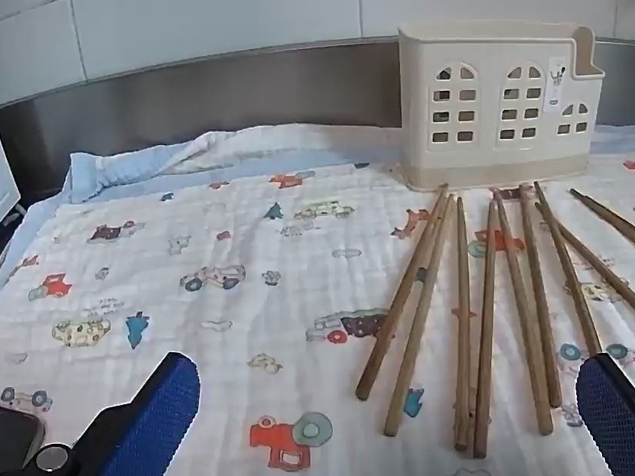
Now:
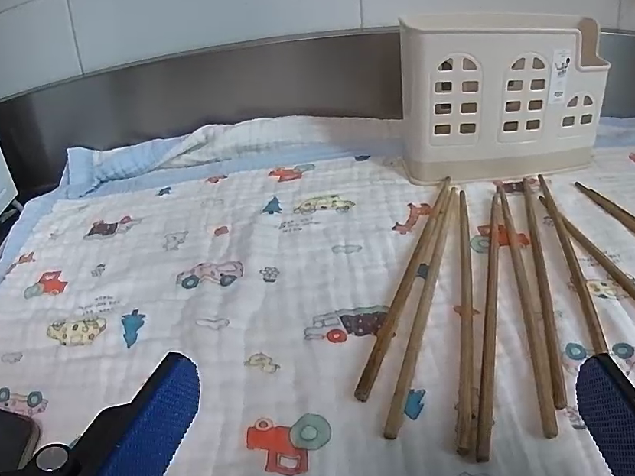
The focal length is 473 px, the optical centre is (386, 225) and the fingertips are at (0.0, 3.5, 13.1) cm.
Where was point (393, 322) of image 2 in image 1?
[393, 323]
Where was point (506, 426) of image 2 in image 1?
[502, 424]
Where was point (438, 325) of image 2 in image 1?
[437, 327]
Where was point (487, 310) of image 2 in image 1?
[484, 313]
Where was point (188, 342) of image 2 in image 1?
[192, 343]
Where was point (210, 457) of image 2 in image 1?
[213, 454]
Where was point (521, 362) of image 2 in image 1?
[518, 363]
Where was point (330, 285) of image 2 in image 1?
[331, 288]
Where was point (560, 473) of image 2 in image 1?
[555, 469]
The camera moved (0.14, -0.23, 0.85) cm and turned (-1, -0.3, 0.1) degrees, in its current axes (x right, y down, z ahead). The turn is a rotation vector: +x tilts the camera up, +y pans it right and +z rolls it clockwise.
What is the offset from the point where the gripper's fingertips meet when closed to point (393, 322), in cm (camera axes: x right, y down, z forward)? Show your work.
In image 1: (393, 323)
Lens distortion: small
Corrected for the turn = (393, 323) rotated by (1, 0.3, -0.1) degrees = (396, 314)
Parallax in y = 314 - 322 = -8 px, too small to triangulate
Depth by eye ≈ 28.0 cm
Right of the camera = (x - centre x) * depth / focal length = (393 - 386) * 28.0 / 473 = 0.4 cm
Down from the camera = (y - centre y) * depth / focal length = (322 - 225) * 28.0 / 473 = 5.7 cm
Offset = (right, down, depth) - fingertips = (0.4, 5.7, 28.0) - (0.0, 3.5, 13.1) = (0.4, 2.2, 14.9) cm
Would the fingertips close on that exact spot? no
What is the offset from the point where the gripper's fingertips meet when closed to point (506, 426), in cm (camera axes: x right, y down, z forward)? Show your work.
In image 1: (502, 424)
Lens distortion: large, but it has little effect on this depth
Corrected for the turn = (502, 424) rotated by (1, 0.3, -0.1) degrees = (504, 414)
Parallax in y = 414 - 426 = -12 px
Pixels from centre = 414 - 225 = 189 px
Depth = (focal length * move down - pixels from centre * move ahead) / parallax = (473 * (-0.23) - 189 * 0.85) / (-12) = (-108.79 - 160.65) / (-12) = -269.44 / (-12) = 22.5 cm
Right of the camera ≈ 6.2 cm
Down from the camera ≈ 10.5 cm
Offset = (right, down, depth) - fingertips = (6.2, 10.5, 22.5) - (0.0, 3.5, 13.1) = (6.2, 7.0, 9.4) cm
Would the fingertips close on that exact spot? no
